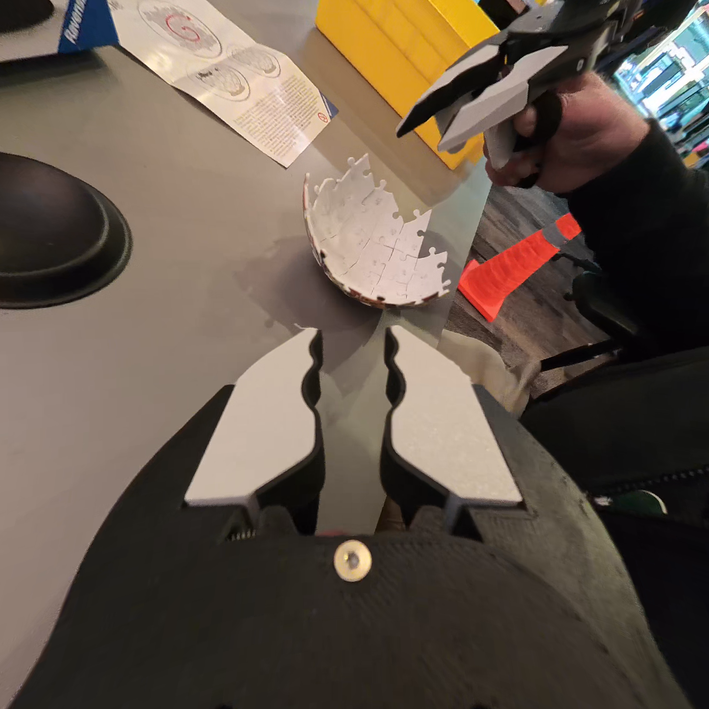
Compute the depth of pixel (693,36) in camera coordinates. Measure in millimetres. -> roughly 3474 millimetres
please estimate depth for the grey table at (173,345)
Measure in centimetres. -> roughly 16.5 centimetres
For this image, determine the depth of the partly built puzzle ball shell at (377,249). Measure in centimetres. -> roughly 24.4 centimetres
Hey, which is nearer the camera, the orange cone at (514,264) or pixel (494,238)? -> the orange cone at (514,264)
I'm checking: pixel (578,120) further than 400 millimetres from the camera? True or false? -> false
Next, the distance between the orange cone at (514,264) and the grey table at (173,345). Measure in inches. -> roughly 61.2 inches
